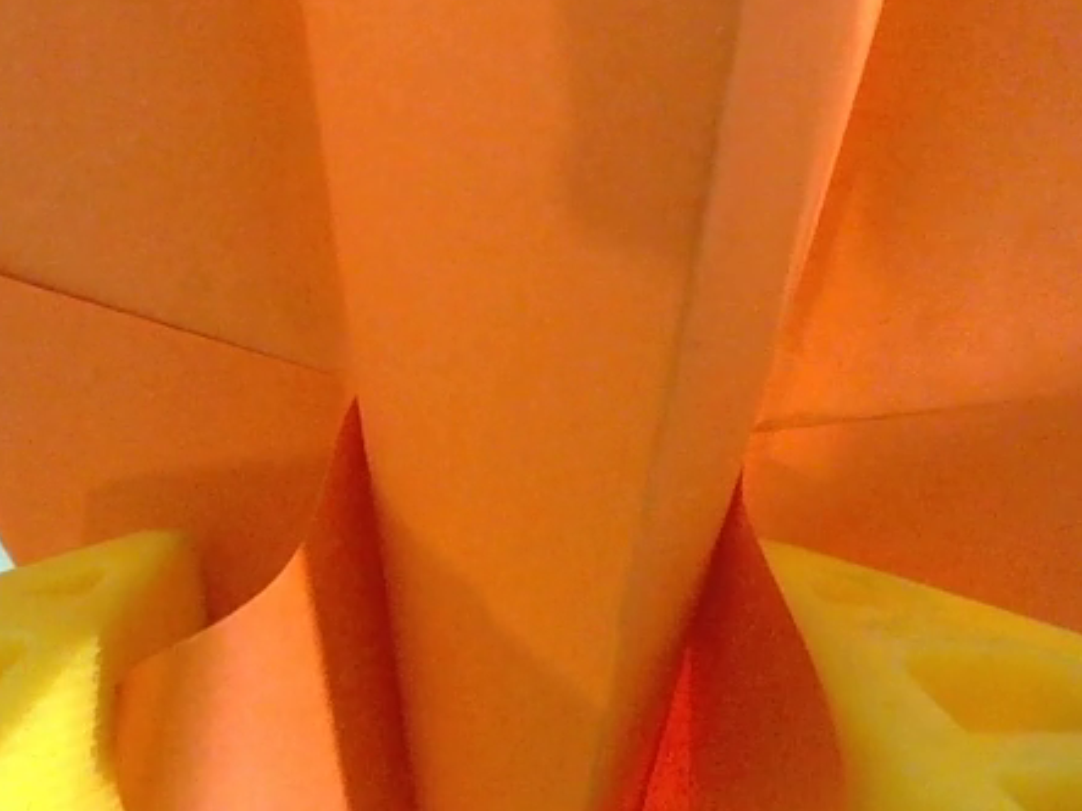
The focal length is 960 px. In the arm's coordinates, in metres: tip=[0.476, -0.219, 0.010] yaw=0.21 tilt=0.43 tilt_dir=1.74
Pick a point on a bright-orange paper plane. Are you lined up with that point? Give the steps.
Bright-orange paper plane: pixel (526, 199)
Spot straight below the gripper: (458, 587)
Gap right in the image: about 0.004 m
Gap up in the image: about 0.039 m
Image right, in the arm's axes = (cos(yaw), sin(yaw)) = (cos(0.21), sin(0.21)) = (0.978, 0.208)
Image up, in the arm's axes = (-sin(yaw), cos(yaw)) = (-0.208, 0.978)
Move = gap right * image right + gap up * image up = 0.004 * (0.978, 0.208) + 0.039 * (-0.208, 0.978) = (-0.004, 0.039) m
Target = tip + move = (0.476, -0.219) + (-0.004, 0.039) = (0.472, -0.180) m
Distance to move = sqrt((-0.004)^2 + 0.039^2) = 0.039 m
Lined up (within 0.02 m)? 0.039 >= 0.02, so no
